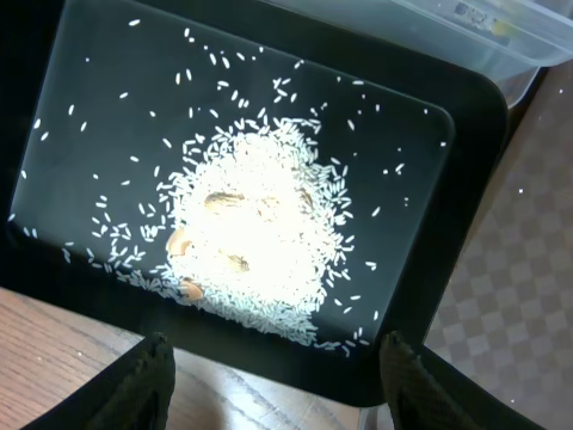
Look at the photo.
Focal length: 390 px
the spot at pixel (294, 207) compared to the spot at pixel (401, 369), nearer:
the spot at pixel (401, 369)
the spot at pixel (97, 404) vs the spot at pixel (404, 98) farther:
the spot at pixel (404, 98)
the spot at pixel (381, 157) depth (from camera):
24 centimeters
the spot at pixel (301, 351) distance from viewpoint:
24 centimeters
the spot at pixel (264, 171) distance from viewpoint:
23 centimeters
